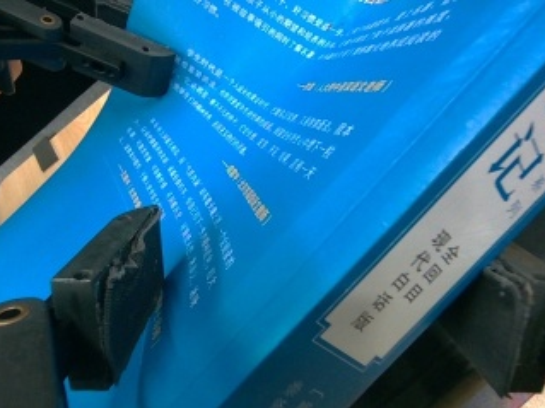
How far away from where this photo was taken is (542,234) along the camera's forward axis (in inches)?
5.00

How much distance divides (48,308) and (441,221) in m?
0.068

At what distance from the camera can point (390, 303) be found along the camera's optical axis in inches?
2.56

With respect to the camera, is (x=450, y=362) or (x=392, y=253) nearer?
(x=392, y=253)

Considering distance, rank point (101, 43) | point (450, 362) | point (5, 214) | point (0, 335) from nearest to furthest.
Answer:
point (0, 335)
point (450, 362)
point (101, 43)
point (5, 214)

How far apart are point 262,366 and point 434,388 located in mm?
86

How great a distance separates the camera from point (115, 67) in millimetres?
147

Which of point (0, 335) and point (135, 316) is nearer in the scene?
point (0, 335)

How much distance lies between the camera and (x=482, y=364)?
72 mm

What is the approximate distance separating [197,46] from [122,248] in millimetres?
123

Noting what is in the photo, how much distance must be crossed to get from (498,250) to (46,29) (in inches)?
6.31

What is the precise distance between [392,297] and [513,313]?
2.1 centimetres

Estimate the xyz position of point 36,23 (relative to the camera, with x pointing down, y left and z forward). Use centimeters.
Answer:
(-6.8, 8.9, 13.5)

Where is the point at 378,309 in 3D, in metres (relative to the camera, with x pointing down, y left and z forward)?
(0.018, -0.018, 0.065)

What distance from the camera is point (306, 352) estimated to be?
0.207 ft

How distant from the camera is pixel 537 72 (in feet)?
0.232

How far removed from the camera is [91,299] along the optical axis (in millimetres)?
61

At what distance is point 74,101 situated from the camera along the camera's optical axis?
133.6 cm

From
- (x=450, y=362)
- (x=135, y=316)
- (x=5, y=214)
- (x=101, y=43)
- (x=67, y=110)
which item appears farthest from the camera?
(x=67, y=110)

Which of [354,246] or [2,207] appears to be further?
[2,207]

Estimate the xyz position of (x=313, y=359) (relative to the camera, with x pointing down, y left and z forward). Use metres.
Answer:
(0.027, -0.007, 0.064)

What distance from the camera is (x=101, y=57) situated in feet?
0.479
